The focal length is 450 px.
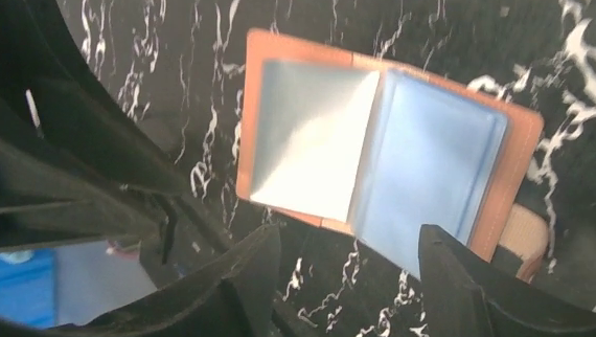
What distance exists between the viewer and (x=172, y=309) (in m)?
0.08

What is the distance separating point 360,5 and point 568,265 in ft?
0.54

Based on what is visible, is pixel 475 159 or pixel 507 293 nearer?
pixel 507 293

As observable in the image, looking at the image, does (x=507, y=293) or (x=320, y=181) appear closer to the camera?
(x=507, y=293)

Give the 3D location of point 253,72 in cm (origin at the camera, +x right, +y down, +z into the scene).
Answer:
(-2.2, -4.9, 23.9)

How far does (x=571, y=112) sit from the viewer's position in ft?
0.55

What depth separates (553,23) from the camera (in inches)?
6.61

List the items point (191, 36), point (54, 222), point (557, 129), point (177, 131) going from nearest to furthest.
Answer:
point (557, 129) < point (54, 222) < point (191, 36) < point (177, 131)

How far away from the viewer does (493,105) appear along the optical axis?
0.622 ft

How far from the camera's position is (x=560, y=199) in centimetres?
17.7

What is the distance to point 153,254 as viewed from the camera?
20.24 inches

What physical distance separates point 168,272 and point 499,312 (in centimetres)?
46.2

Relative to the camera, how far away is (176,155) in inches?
16.92

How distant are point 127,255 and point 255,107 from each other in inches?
15.74

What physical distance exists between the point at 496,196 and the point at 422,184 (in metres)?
0.04

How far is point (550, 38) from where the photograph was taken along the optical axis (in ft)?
0.56

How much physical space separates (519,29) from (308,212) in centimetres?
14.8

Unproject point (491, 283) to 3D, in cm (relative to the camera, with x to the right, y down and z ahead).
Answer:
(3.9, 2.3, 8.6)

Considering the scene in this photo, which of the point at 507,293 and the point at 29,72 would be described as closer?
the point at 507,293

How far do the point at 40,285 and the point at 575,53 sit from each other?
924mm

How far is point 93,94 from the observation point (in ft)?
0.80

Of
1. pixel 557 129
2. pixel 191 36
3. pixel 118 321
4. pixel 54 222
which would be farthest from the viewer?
pixel 191 36

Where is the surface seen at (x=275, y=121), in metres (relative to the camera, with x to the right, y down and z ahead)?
(-0.011, -0.025, 0.244)
